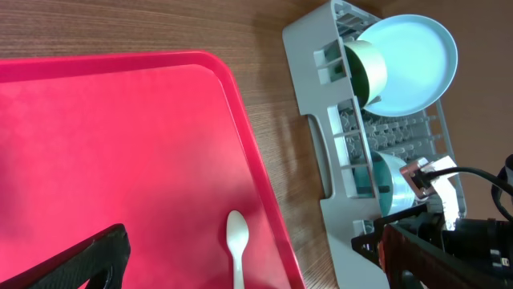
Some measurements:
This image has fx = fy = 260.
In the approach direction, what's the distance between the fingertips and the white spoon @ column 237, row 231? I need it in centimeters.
approx. 17.2 cm

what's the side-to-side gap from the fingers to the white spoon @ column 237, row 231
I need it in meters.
0.024 m left

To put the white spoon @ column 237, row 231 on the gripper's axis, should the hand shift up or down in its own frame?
down

